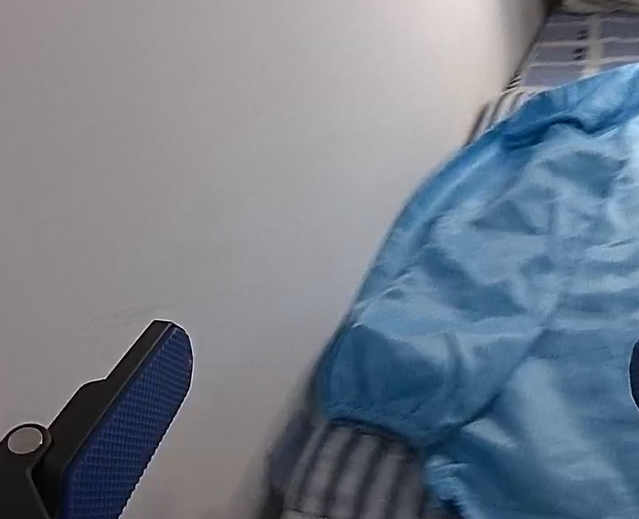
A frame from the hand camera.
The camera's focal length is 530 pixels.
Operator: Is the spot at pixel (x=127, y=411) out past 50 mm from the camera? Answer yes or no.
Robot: yes
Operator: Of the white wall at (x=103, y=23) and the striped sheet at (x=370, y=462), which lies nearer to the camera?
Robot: The white wall is closer.
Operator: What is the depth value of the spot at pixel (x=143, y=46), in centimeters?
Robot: Roughly 28.0 cm.
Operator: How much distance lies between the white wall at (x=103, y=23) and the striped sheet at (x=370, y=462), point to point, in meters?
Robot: Approximately 0.333 m.
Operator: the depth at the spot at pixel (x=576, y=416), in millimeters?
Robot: Its depth is about 333 mm.
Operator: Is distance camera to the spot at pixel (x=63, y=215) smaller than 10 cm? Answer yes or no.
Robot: no
